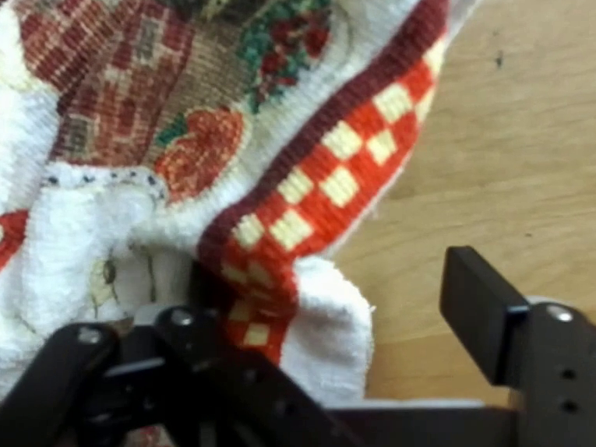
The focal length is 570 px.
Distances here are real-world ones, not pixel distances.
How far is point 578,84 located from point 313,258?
118 millimetres

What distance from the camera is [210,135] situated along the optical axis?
122mm

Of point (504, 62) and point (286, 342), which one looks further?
point (504, 62)

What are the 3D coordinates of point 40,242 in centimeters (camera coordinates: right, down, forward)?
(-6.0, 0.5, 12.7)

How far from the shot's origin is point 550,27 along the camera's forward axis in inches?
7.15

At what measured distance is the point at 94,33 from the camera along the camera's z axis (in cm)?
12.5

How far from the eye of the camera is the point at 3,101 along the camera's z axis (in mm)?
127

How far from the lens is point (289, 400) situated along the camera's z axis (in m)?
0.089

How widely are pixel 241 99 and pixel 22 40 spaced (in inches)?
2.17

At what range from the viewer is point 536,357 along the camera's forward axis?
0.105 m

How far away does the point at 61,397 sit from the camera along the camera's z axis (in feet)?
0.302

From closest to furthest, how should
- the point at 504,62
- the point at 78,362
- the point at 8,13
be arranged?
the point at 78,362 < the point at 8,13 < the point at 504,62

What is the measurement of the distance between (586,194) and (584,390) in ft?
0.391

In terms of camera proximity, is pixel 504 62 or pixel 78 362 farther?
pixel 504 62

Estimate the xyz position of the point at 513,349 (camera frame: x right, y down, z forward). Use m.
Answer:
(0.048, 0.028, 0.137)

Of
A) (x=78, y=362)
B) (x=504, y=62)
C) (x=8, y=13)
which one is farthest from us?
(x=504, y=62)

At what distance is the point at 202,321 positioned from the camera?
119 mm

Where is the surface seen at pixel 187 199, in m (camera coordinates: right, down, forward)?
(-0.024, -0.005, 0.123)

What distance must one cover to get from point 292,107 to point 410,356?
12.2 cm

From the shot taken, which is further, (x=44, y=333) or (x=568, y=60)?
(x=568, y=60)

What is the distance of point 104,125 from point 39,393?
0.198 feet

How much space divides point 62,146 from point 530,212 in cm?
15.0

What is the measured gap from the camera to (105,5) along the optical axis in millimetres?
124
